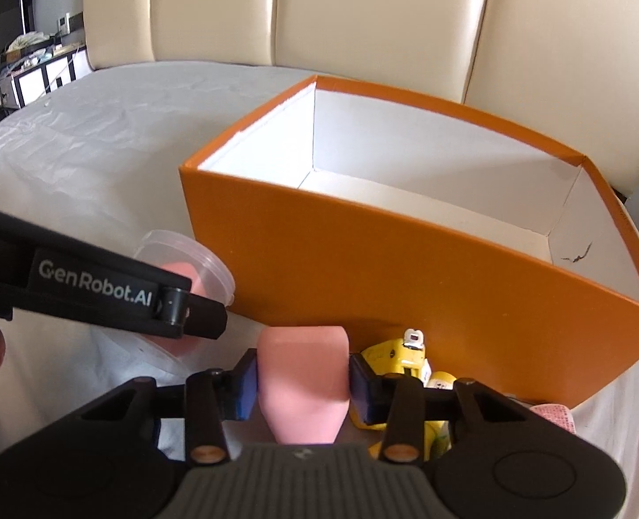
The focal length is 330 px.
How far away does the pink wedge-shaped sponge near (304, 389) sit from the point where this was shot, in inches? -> It's about 4.7 inches away.
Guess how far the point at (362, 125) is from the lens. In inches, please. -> About 12.6 inches from the camera.
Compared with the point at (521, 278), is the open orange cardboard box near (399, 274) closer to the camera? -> no
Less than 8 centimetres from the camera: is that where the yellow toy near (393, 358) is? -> no
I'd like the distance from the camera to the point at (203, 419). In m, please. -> The point at (203, 419) sits about 0.066 metres away.
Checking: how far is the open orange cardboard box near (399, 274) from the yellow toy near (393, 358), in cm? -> They're about 4.3 centimetres apart.
